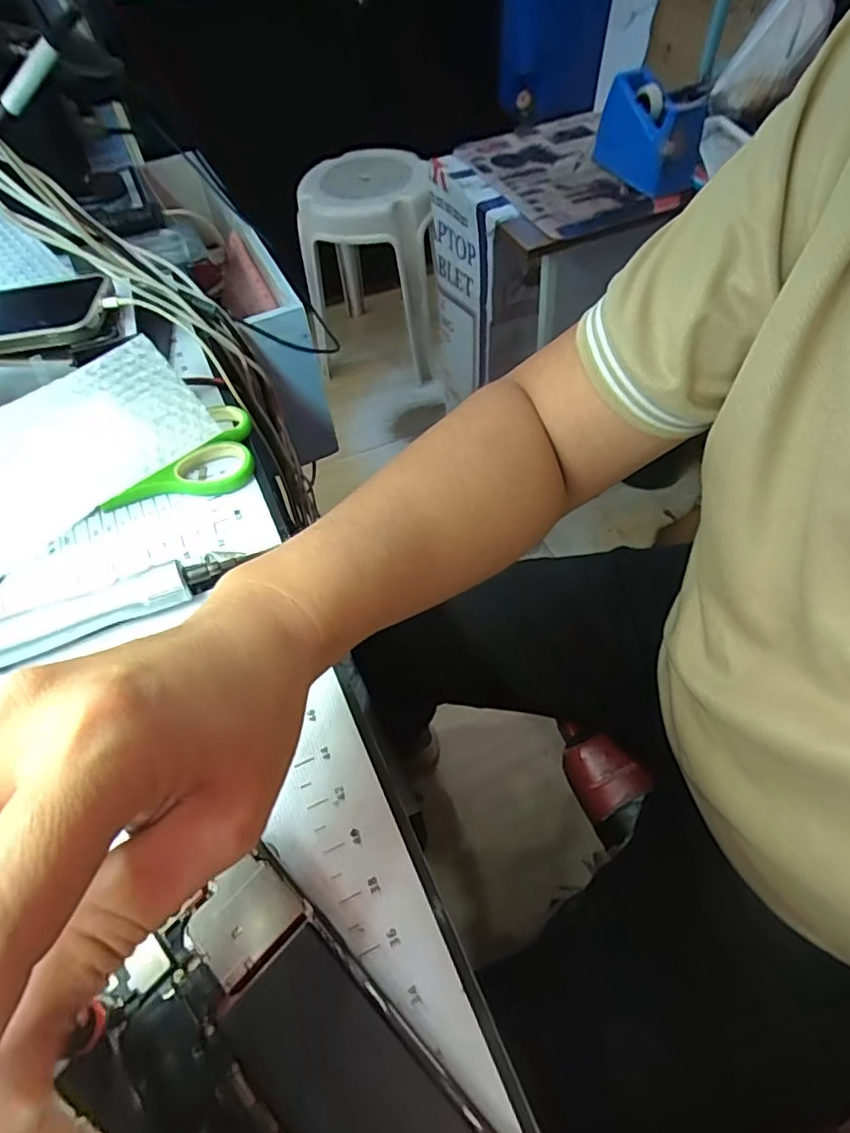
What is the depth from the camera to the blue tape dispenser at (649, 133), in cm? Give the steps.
Edges: (650, 73), (623, 184)
Physical span across the view ≈ 13.8 cm
Span in the image = √((650 − 623)² + (184 − 73)²) = 114 px
Focal length ≈ 590 px
Distance = focal length × physical span ÷ span in the image = 590 × 13.8 ÷ 114 = 71.4 cm
